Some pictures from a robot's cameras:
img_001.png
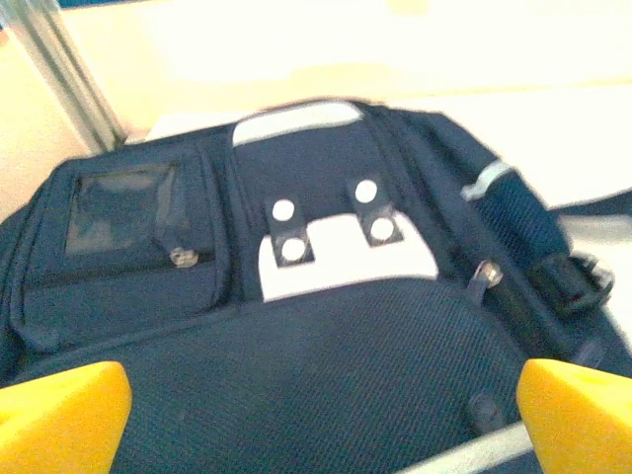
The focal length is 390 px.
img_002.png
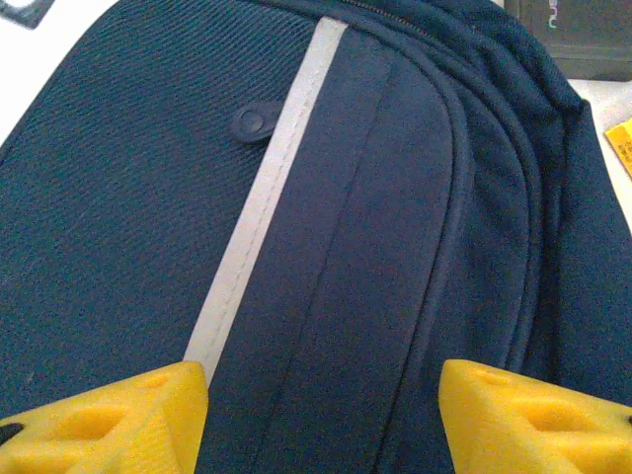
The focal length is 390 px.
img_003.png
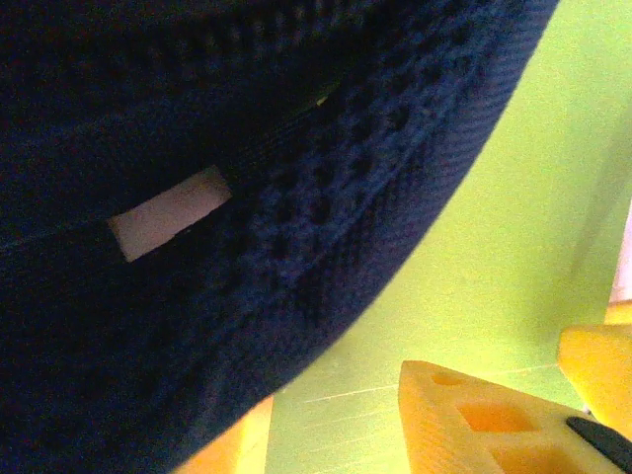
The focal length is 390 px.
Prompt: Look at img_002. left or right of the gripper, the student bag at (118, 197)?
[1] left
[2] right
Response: 1

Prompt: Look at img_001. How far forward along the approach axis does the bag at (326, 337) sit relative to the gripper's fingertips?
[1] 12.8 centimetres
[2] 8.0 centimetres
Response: 2

